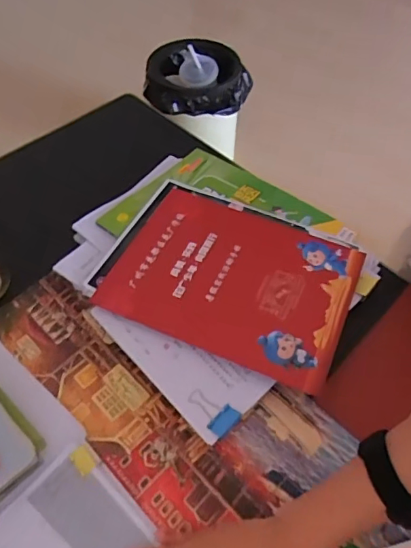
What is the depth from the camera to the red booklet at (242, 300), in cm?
62.2
